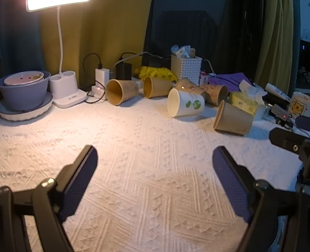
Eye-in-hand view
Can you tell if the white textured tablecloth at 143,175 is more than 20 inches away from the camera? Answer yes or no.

no

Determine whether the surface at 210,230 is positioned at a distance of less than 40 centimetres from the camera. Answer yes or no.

yes

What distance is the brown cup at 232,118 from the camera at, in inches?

14

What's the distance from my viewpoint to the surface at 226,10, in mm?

966

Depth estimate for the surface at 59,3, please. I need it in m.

0.25

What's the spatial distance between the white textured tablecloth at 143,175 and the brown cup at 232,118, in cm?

23

